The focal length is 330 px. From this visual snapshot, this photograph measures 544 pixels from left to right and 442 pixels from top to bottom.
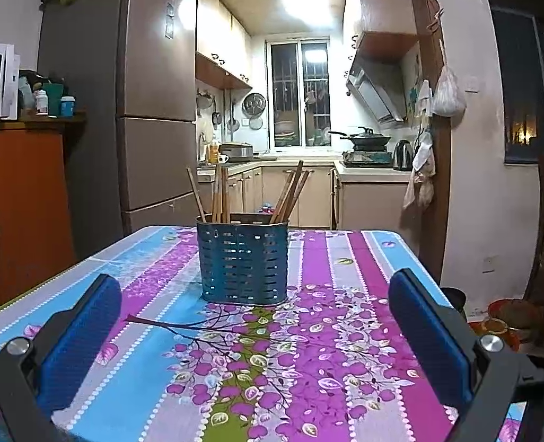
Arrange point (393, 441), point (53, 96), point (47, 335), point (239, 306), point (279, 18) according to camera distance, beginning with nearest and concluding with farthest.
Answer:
point (47, 335)
point (393, 441)
point (239, 306)
point (53, 96)
point (279, 18)

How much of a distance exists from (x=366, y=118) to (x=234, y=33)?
172.5 cm

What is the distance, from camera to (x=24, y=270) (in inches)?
34.34

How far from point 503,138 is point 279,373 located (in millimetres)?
1737

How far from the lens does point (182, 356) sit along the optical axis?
1.272 feet

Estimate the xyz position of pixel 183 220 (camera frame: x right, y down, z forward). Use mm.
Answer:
(-413, 0, 1494)

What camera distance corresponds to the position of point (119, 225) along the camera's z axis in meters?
1.14

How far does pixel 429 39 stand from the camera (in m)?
1.43

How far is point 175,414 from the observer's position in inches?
11.25

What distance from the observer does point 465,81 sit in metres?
1.37

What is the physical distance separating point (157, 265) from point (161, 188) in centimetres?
67.8

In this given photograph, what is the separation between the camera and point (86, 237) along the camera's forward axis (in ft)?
3.92

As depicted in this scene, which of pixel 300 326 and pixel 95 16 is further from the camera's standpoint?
pixel 95 16

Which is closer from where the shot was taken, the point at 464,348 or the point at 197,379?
the point at 464,348

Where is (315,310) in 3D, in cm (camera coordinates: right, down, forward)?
(7.1, 14.5, 50.7)

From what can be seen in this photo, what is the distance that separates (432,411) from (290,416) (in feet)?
0.49

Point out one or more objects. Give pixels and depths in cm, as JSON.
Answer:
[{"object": "holder", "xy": [243, 262], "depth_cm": 50.9}]

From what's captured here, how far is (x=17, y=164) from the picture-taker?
820 millimetres
